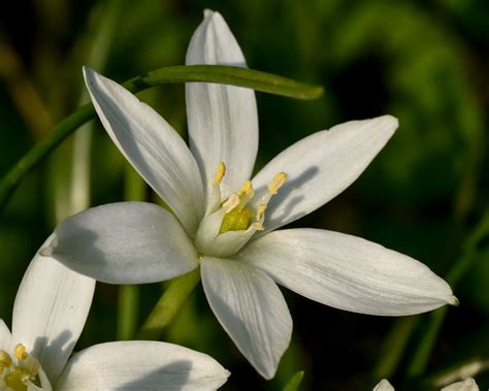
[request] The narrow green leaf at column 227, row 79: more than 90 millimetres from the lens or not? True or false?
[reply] true
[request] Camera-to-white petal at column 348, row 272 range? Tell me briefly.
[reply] It's 127 millimetres away.
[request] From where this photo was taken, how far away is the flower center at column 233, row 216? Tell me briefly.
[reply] Around 133 millimetres.
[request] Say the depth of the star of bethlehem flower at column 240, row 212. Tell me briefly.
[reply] Estimated at 134 millimetres.
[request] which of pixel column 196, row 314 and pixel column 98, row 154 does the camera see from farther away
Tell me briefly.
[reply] That's pixel column 98, row 154.
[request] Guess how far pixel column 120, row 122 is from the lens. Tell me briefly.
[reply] About 123 millimetres.
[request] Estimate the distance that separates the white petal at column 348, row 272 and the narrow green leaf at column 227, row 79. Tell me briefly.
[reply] That's roughly 21 millimetres.
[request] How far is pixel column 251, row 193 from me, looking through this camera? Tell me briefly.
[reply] Its depth is about 134 millimetres.
